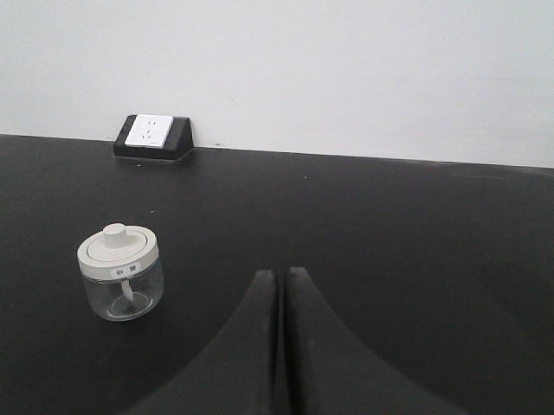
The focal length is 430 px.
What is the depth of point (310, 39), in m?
0.813
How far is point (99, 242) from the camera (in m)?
0.464
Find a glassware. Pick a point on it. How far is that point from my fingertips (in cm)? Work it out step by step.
Where the fingertips would meet: at (277, 299), depth ≈ 12.0 cm
Glassware: at (119, 272), depth ≈ 43.4 cm
Ahead = object depth - fingertip depth = 43.4 - 12.0 = 31.4 cm
Right of the fingertips ≈ -15.8 cm
Down from the fingertips ≈ 5.1 cm
Distance = √(ahead² + right² + down²) = √(31.4² + (-15.8)² + 5.1²) = 35.5 cm
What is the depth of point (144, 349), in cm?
43.7
